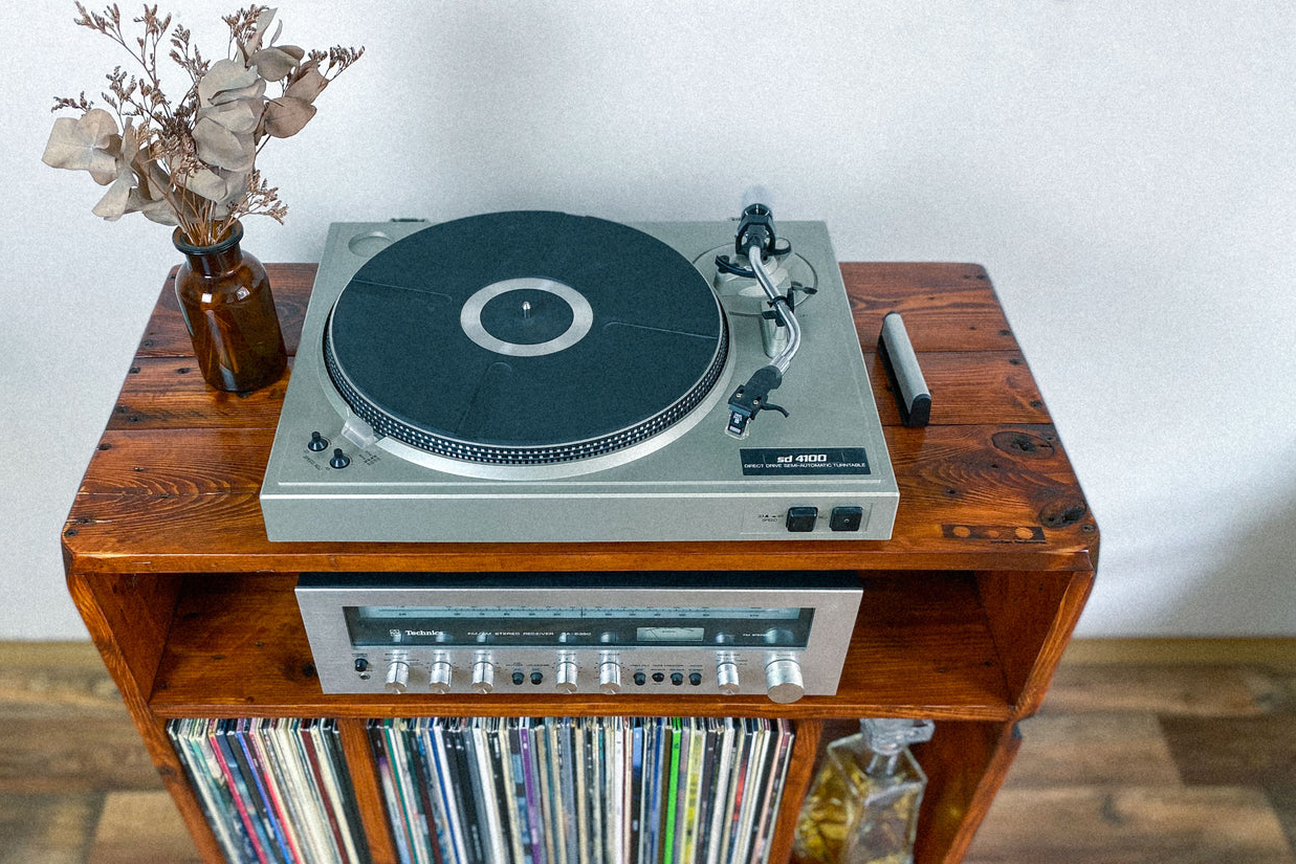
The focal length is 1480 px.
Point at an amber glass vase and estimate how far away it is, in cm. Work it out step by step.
Position in the image: (231, 313)
Edges: (178, 228), (256, 390)
Apparent size = √((256 - 178)² + (390 - 228)²) = 180 px
Actual size ≈ 13.7 cm
Distance = focal length × actual size / apparent size = 1480 × 13.7 / 180 = 112.6 cm
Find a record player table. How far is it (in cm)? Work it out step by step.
Position in the image: (902, 657)
Edges: (69, 581), (1092, 581)
Apparent size = 1092 - 69 = 1023 px
Actual size ≈ 82.8 cm
Distance = focal length × actual size / apparent size = 1480 × 82.8 / 1023 = 119.8 cm
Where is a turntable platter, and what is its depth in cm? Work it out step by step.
Position in the image: (524, 339)
Edges: (324, 342), (727, 333)
Apparent size = √((727 - 324)² + (342 - 333)²) = 403 px
Actual size ≈ 29.7 cm
Distance = focal length × actual size / apparent size = 1480 × 29.7 / 403 = 109.1 cm
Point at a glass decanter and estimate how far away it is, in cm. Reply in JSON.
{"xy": [865, 810], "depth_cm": 140.9}
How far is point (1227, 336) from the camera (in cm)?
144.8
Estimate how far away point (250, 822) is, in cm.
135.8
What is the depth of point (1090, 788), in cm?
169.2
